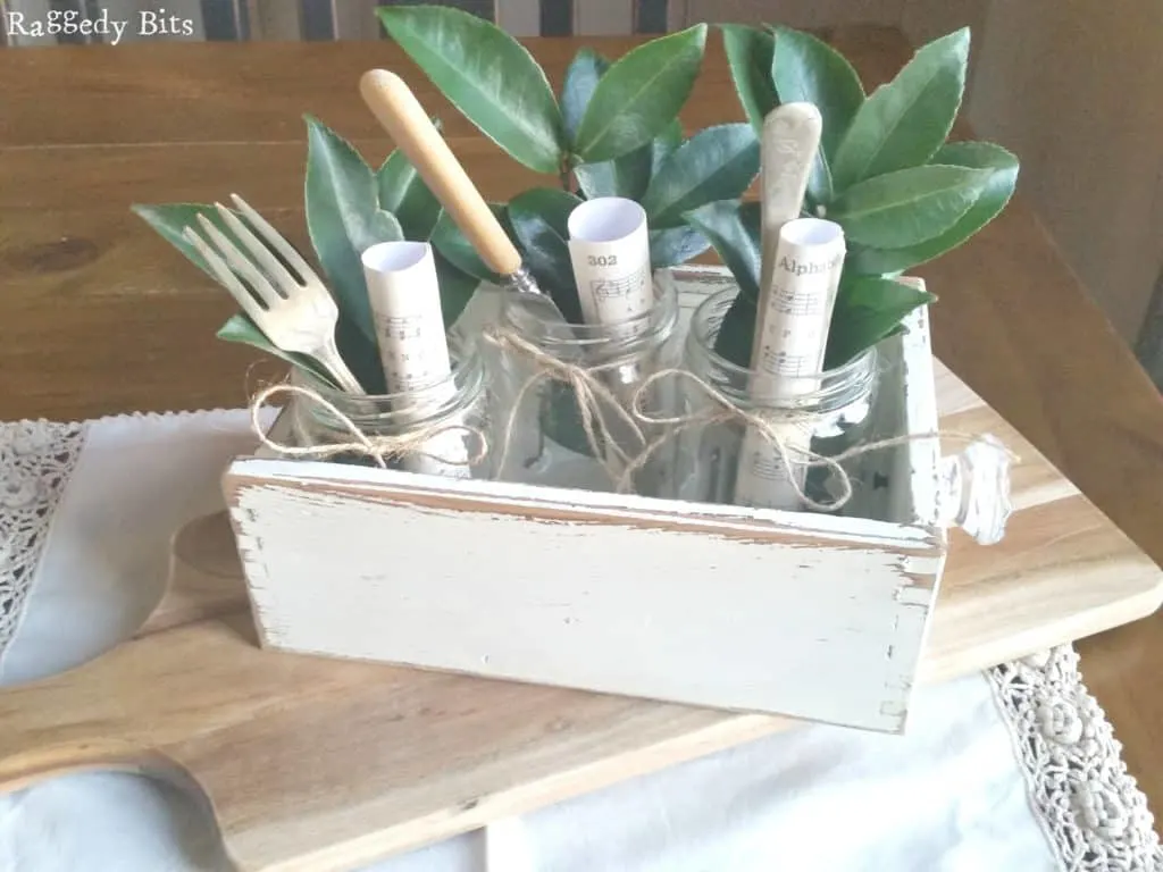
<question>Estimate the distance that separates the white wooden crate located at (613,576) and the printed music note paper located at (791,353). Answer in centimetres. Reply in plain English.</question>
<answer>The distance from the white wooden crate located at (613,576) to the printed music note paper located at (791,353) is 9 centimetres.</answer>
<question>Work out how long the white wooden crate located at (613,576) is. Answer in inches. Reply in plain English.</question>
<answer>Judging from the image, the white wooden crate located at (613,576) is about 9 inches long.</answer>
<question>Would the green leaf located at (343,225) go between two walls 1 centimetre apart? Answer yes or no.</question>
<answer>no</answer>
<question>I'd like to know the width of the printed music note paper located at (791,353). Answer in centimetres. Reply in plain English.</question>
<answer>From the image, the width of the printed music note paper located at (791,353) is estimated at 2 centimetres.</answer>
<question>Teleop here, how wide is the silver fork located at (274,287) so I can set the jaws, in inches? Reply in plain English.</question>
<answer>Edge to edge, the silver fork located at (274,287) spans 1 inch.</answer>
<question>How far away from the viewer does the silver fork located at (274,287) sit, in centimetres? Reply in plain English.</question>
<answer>Looking through the camera, the silver fork located at (274,287) is about 59 centimetres away.</answer>
